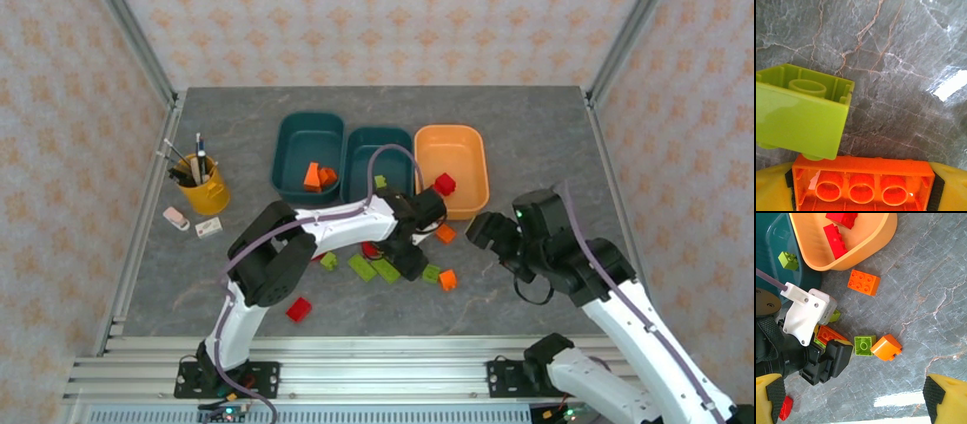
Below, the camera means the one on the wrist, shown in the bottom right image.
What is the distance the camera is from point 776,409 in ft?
0.274

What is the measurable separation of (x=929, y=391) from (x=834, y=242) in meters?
0.271

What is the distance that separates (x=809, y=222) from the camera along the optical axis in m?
0.317

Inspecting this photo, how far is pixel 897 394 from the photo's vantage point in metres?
0.284

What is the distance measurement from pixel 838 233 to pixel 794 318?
0.166 metres

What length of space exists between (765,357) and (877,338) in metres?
0.178

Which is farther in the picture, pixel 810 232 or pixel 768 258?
pixel 768 258

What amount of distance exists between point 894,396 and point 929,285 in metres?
0.185

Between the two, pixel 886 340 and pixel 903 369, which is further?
pixel 903 369

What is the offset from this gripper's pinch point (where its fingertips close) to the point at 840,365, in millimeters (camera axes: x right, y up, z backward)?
(-29, -40, -176)

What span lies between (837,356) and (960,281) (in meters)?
0.201

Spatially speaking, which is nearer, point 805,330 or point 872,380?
point 805,330

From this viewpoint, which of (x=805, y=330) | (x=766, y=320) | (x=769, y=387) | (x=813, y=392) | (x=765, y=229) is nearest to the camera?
(x=769, y=387)

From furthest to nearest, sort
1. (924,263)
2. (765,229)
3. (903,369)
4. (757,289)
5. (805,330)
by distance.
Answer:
(765,229) → (903,369) → (924,263) → (805,330) → (757,289)

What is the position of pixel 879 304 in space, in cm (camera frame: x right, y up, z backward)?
(3.0, 2.4, -29.1)

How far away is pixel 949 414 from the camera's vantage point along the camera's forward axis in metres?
0.072

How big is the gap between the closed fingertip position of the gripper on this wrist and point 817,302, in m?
0.151

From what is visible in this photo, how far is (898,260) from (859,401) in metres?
0.259

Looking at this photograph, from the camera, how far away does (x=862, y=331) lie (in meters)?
0.310

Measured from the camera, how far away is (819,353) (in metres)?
0.234

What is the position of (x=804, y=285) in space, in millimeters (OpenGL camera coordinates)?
(-102, 58, -299)

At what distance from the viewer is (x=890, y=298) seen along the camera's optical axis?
0.921 feet

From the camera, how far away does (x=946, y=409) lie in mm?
74

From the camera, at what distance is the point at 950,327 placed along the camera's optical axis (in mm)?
241

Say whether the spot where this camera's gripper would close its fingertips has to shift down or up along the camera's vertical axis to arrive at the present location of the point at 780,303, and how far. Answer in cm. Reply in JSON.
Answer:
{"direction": "up", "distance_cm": 4.9}

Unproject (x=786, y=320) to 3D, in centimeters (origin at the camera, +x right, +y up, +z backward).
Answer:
(-10.7, -0.2, -23.8)

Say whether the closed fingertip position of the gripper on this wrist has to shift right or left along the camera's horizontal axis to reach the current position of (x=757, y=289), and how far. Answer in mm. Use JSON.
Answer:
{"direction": "left", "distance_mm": 101}
